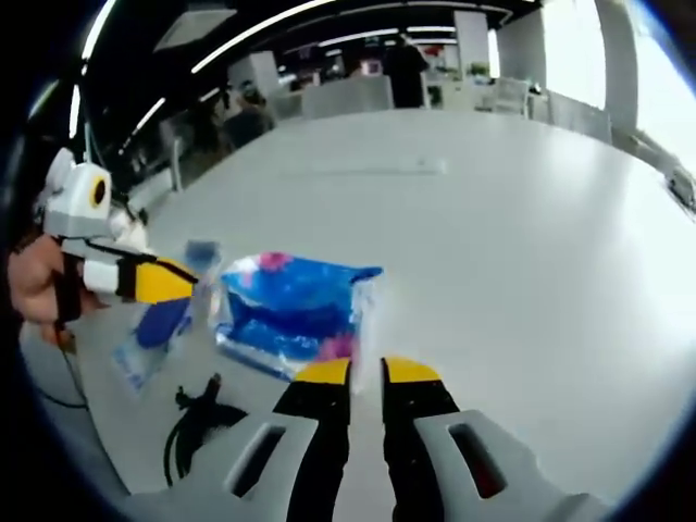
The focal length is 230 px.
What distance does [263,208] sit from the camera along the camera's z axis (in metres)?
0.324

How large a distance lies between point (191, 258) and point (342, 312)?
23.6 cm

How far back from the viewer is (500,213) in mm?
223

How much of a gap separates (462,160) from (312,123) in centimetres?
70.2

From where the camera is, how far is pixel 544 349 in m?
0.114

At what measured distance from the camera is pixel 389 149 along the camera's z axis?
40.8cm

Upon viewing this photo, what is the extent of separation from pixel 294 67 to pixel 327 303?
385.4 cm

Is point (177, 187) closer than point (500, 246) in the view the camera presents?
No

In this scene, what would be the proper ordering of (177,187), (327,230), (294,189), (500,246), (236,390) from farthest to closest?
(177,187)
(294,189)
(327,230)
(500,246)
(236,390)

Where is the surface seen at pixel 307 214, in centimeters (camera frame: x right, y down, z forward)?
(-6.5, -5.1, 28.3)

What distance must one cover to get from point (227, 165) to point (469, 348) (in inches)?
30.67

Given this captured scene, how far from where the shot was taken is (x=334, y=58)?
2.417 m

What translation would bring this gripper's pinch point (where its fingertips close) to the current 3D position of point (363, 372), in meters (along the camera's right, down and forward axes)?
(-0.008, 0.020, 0.008)

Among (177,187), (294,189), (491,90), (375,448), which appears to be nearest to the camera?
(375,448)

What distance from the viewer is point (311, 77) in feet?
8.689

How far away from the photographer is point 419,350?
140 mm

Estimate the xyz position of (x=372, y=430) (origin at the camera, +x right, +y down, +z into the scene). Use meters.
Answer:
(0.008, 0.103, 0.107)

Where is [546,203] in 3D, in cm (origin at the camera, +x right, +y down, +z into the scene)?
(24.5, -6.8, 22.3)

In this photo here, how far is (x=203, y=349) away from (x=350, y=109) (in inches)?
40.18

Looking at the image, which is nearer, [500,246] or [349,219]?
[500,246]

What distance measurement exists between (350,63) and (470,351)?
134.88 inches

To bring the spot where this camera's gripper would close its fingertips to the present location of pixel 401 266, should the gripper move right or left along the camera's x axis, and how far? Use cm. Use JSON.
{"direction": "right", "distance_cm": 2.5}

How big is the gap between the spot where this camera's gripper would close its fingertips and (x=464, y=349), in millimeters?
60

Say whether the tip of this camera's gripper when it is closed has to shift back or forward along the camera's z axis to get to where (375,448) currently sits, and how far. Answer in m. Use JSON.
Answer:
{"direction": "back", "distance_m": 0.030}

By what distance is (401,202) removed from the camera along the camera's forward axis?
26.6 centimetres

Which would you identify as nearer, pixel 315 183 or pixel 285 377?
pixel 285 377

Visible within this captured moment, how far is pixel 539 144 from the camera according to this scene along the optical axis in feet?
1.247
